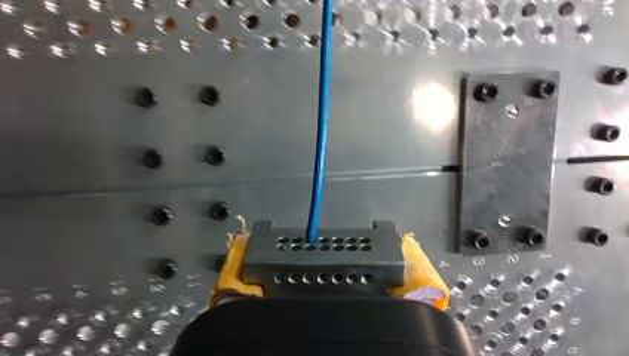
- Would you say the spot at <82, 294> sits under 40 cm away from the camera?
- Yes.
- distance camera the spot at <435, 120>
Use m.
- 0.235 m.
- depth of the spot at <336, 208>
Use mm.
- 242 mm.
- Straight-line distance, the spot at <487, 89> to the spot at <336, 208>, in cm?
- 9.9 cm.
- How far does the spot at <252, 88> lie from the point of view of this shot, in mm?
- 224 mm.
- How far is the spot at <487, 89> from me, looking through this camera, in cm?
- 22.8 cm.
